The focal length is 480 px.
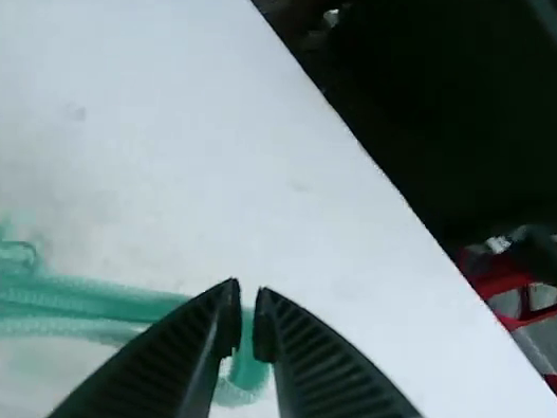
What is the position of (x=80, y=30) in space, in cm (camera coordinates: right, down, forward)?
(-15.2, -13.7, 36.8)

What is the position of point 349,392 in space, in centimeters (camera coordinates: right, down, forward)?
(1.4, 3.5, 9.1)

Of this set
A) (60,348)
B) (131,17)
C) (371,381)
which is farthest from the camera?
(131,17)

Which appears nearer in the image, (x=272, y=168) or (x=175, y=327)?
(x=175, y=327)

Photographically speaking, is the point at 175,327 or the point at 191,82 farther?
the point at 191,82

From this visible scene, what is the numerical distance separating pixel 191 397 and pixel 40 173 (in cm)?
26.6

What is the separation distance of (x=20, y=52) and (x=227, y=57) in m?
0.178

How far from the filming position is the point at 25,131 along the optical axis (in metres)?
0.316

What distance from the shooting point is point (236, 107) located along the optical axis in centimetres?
42.9

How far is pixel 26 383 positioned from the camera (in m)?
0.265

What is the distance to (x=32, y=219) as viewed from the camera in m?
0.297

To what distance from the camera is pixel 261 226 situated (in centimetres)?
39.2

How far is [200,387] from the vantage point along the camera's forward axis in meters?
0.101

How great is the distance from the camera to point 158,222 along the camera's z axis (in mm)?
344

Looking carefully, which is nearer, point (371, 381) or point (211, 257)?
point (371, 381)

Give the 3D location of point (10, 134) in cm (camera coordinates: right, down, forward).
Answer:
(-17.5, -4.8, 30.9)

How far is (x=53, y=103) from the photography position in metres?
0.334

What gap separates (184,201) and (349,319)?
17.0cm

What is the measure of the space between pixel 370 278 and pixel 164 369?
0.358m

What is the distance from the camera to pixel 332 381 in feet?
0.311

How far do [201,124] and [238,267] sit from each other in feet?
0.413

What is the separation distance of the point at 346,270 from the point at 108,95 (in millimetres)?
244

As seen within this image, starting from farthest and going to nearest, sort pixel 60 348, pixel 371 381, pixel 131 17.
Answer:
pixel 131 17, pixel 60 348, pixel 371 381
